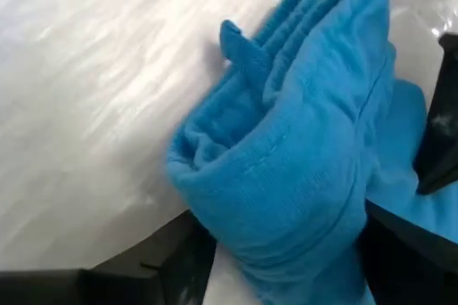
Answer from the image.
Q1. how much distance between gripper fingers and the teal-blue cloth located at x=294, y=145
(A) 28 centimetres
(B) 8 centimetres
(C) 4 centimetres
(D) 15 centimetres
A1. (C)

